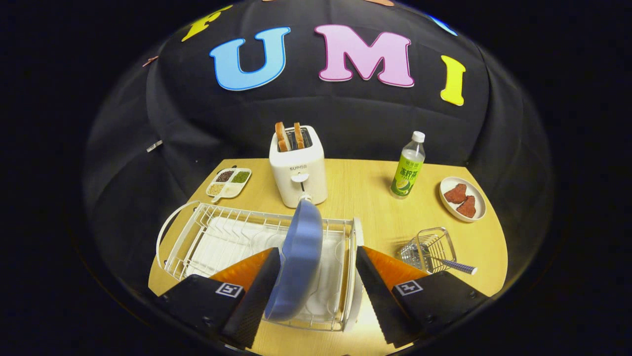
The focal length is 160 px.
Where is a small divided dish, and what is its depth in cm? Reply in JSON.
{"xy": [224, 188], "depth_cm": 48.7}
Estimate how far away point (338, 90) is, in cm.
45.9
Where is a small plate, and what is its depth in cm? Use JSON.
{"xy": [448, 183], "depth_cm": 44.1}
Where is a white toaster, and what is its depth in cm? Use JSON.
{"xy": [297, 164], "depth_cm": 33.2}
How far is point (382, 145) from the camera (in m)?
0.612
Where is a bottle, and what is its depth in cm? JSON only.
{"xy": [413, 155], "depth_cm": 33.5}
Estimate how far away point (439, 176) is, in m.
0.496
